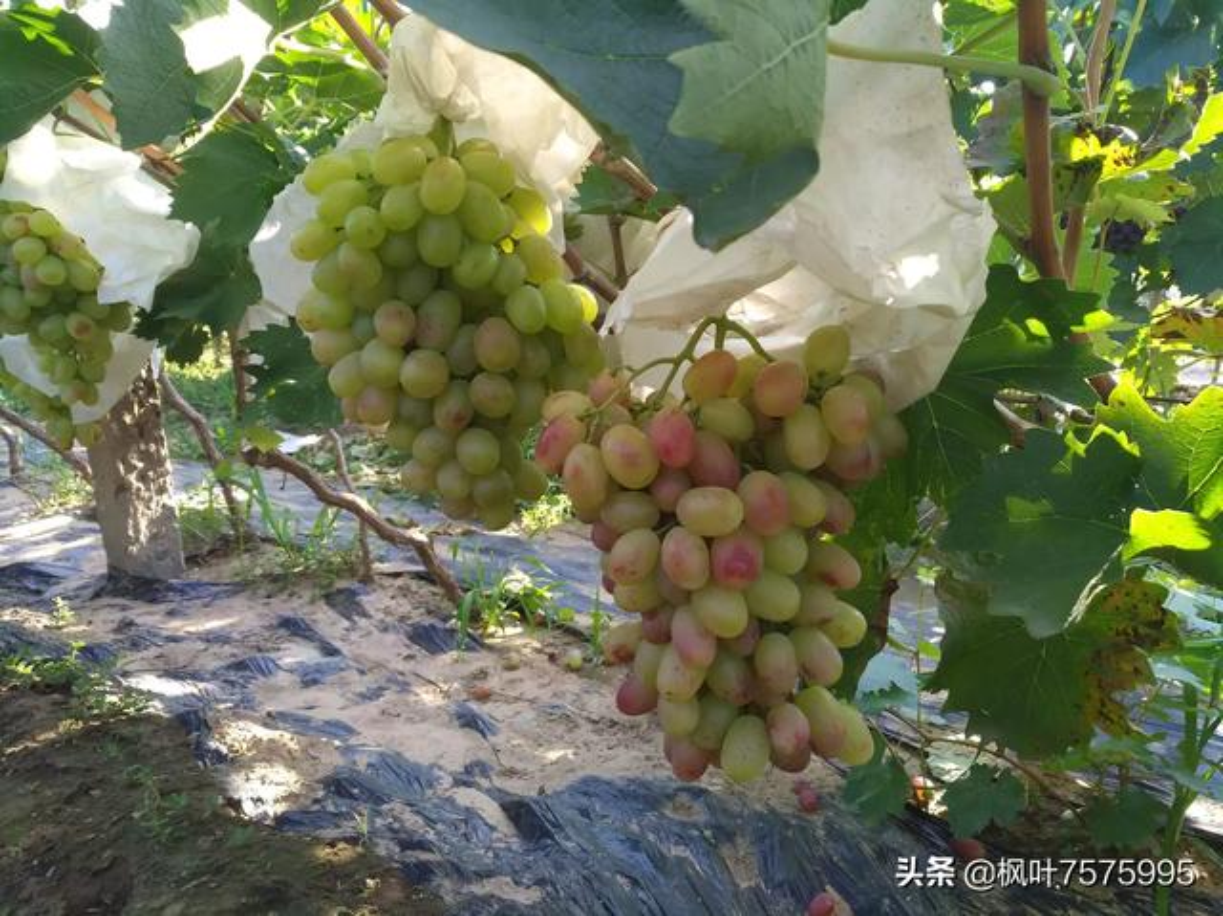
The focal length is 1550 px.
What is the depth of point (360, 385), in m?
0.74
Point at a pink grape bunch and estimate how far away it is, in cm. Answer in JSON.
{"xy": [730, 545], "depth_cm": 65.0}
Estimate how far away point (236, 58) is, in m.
0.82
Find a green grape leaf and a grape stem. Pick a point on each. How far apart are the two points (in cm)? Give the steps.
Green grape leaf: pixel (1048, 668), depth ≈ 85.4 cm
Grape stem: pixel (950, 64), depth ≈ 58.5 cm
Difference in the image plane ≈ 28.8 cm
Depth difference = 85.4 - 58.5 = 26.9 cm
Total distance = sqrt(difference in the image plane^2 + depth difference^2) = sqrt(28.8^2 + 26.9^2) = 39.4 cm
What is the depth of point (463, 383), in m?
0.73
